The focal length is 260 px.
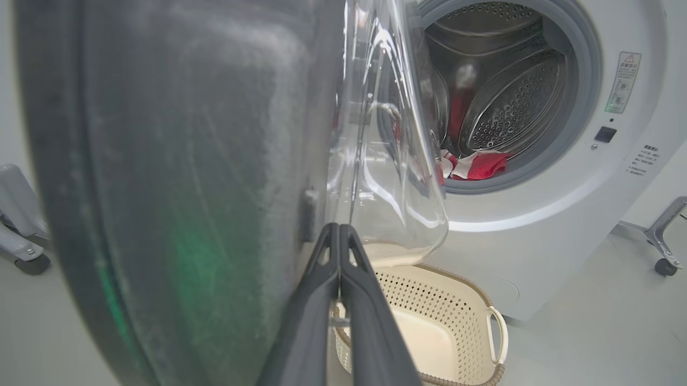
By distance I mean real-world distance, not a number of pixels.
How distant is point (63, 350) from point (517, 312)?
890 millimetres

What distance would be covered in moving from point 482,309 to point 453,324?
85 mm

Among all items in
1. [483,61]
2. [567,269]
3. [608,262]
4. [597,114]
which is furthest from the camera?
[608,262]

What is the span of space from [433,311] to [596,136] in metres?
0.423

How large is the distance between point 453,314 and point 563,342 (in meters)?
0.291

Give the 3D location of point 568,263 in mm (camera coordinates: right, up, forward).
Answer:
(412, -128, 457)

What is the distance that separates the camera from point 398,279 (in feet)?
1.788

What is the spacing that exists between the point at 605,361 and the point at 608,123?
544 mm

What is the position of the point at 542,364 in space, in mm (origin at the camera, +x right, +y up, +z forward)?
(417, -354, 517)

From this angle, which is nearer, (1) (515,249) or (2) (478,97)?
(1) (515,249)

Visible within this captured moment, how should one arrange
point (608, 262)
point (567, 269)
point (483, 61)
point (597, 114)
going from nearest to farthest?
1. point (597, 114)
2. point (567, 269)
3. point (483, 61)
4. point (608, 262)

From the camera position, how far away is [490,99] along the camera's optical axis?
2.177 feet

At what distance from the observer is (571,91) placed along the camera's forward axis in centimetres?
35.4

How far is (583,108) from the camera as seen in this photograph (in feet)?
1.138

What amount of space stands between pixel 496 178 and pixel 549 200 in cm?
9.2

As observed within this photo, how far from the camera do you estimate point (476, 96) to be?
666 millimetres

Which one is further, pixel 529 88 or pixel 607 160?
pixel 529 88

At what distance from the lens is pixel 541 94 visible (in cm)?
61.3

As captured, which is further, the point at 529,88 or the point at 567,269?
the point at 529,88

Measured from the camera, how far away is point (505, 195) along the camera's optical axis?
1.486 feet

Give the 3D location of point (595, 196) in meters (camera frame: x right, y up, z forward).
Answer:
(0.393, -0.005, 0.385)

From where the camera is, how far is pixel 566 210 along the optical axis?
0.411 meters

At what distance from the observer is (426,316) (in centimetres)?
55.5
